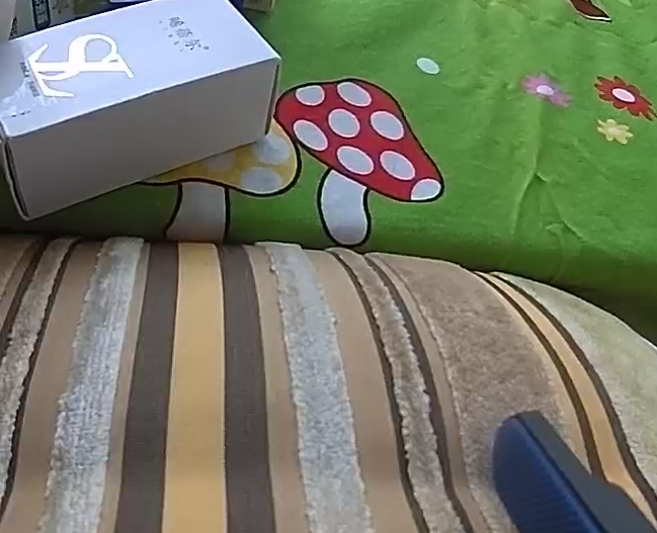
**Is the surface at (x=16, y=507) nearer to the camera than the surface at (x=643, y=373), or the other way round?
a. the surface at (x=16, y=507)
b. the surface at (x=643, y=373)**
a

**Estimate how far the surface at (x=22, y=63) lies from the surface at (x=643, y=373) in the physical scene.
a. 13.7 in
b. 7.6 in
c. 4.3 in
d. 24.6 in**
b

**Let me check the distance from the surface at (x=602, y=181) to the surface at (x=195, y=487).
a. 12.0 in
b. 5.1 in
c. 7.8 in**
c

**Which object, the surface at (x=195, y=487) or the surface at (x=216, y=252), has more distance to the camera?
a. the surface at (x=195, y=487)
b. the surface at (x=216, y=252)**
b

